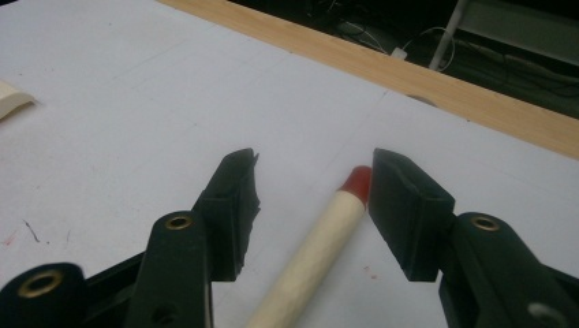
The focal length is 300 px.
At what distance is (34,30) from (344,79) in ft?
1.264

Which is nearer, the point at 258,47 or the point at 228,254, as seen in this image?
the point at 228,254

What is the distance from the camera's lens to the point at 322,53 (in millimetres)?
378

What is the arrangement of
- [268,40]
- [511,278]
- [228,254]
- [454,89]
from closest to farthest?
[511,278]
[228,254]
[454,89]
[268,40]

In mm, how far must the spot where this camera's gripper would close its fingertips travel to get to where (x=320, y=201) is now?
107

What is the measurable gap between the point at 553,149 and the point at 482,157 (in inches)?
3.60

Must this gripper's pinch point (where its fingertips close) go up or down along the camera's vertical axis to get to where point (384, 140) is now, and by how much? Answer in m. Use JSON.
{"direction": "up", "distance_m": 0.027}

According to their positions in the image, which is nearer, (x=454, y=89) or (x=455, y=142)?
(x=455, y=142)

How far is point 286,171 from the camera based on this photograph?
0.765 feet

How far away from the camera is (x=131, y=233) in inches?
7.72

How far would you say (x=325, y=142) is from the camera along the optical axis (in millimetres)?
255

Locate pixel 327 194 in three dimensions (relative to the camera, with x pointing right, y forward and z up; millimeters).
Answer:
(28, 220, -23)

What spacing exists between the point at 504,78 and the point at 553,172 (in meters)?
1.609

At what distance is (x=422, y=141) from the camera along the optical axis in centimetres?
25.8

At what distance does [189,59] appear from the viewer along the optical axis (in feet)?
1.092

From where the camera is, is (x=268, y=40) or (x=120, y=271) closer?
(x=120, y=271)

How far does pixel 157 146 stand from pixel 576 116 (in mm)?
1783

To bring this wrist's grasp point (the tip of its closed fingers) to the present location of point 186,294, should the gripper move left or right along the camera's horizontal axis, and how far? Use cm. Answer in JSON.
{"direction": "left", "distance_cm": 2.6}

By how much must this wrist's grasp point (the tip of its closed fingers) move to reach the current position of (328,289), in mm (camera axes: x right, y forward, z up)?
(15, 64, -68)

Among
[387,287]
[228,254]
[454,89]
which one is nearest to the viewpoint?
[228,254]

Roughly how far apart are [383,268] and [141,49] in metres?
0.344

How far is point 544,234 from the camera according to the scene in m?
0.203

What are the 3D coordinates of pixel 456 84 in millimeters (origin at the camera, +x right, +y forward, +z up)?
(196, 345, 93)

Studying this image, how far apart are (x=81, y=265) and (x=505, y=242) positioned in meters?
0.215

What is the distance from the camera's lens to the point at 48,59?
0.327 metres

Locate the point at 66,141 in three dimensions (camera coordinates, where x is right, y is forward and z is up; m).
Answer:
(-0.187, 0.248, 0.019)

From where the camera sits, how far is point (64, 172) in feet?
0.744
